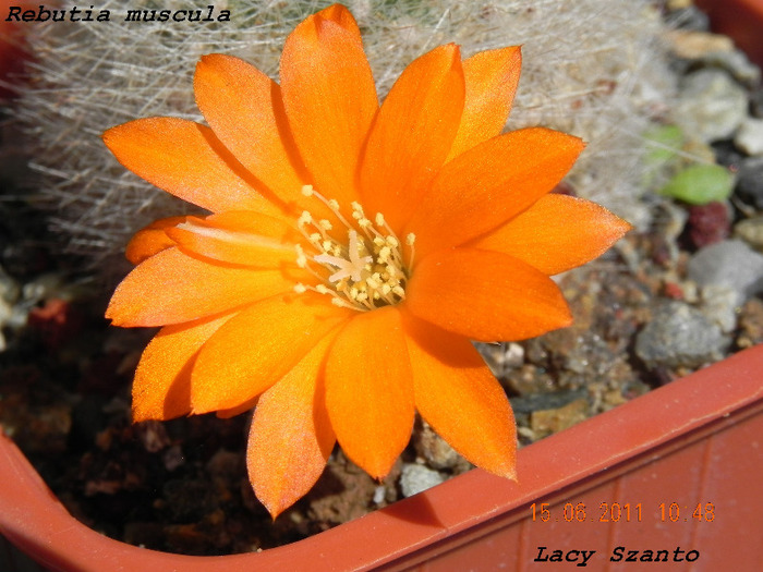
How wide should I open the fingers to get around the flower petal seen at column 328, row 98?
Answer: 0.006 metres.
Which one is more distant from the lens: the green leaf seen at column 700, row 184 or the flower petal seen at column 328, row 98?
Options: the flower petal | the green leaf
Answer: the green leaf
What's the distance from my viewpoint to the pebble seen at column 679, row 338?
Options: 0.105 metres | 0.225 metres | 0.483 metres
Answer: 0.105 metres
